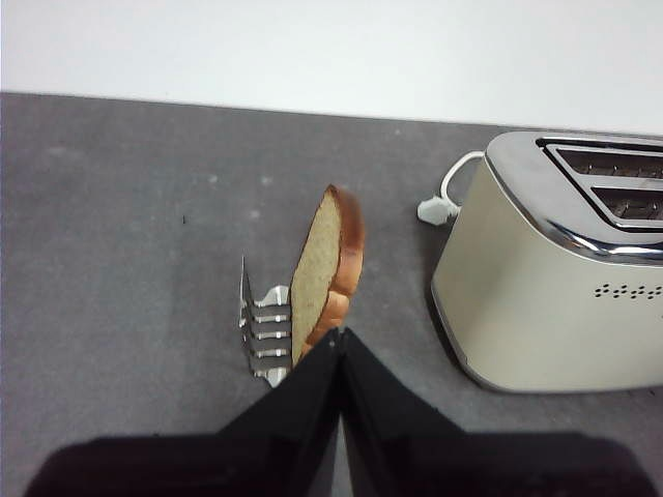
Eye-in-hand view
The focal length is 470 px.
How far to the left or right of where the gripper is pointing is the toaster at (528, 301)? 5 inches right
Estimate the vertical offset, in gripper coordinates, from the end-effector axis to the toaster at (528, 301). 3 inches down
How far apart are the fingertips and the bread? roughly 9 inches
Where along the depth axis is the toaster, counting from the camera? roughly 13 inches
